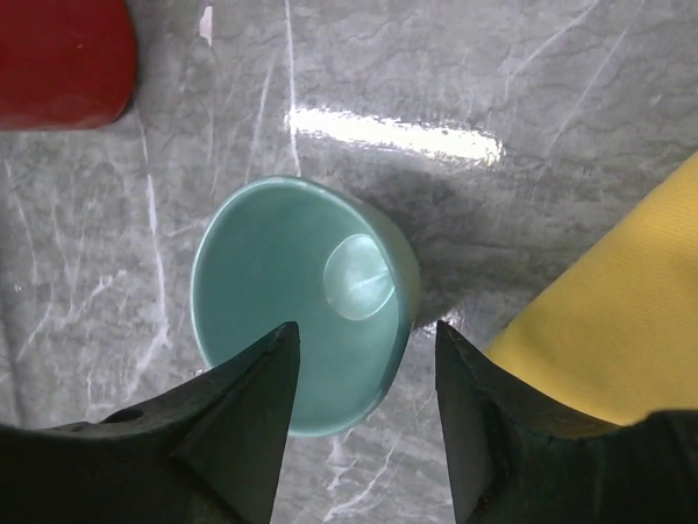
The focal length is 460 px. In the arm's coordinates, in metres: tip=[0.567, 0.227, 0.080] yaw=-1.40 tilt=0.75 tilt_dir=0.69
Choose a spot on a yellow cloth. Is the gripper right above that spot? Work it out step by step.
Yellow cloth: pixel (634, 334)
Spot straight below the gripper: (424, 291)
Gap right in the picture ≈ 0.080 m
Gap up in the picture ≈ 0.003 m
Picture right, in the arm's axes = (cos(yaw), sin(yaw)) = (cos(-1.40), sin(-1.40)) = (0.170, -0.985)
Picture up, in the arm's axes = (-sin(yaw), cos(yaw)) = (0.985, 0.170)
Move = gap right × picture right + gap up × picture up = 0.080 × (0.170, -0.985) + 0.003 × (0.985, 0.170) = (0.017, -0.078) m
Goal = tip + move = (0.567, 0.227) + (0.017, -0.078) = (0.584, 0.149) m
Distance to move = √(0.017² + (-0.078)²) = 0.080 m
Lined up (within 0.02 m)? 0.080 ≥ 0.02, so no
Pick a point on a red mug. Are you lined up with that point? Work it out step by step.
Red mug: pixel (68, 52)
Spot straight below the gripper: (424, 291)
Gap right in the picture ≈ -0.150 m
Gap up in the picture ≈ 0.101 m
Picture right, in the arm's axes = (cos(yaw), sin(yaw)) = (cos(-1.40), sin(-1.40)) = (0.170, -0.985)
Picture up, in the arm's axes = (-sin(yaw), cos(yaw)) = (0.985, 0.170)
Move = gap right × picture right + gap up × picture up = -0.150 × (0.170, -0.985) + 0.101 × (0.985, 0.170) = (0.074, 0.165) m
Goal = tip + move = (0.567, 0.227) + (0.074, 0.165) = (0.641, 0.392) m
Distance to move = √(0.074² + 0.165²) = 0.181 m
Lined up (within 0.02 m)? 0.181 ≥ 0.02, so no
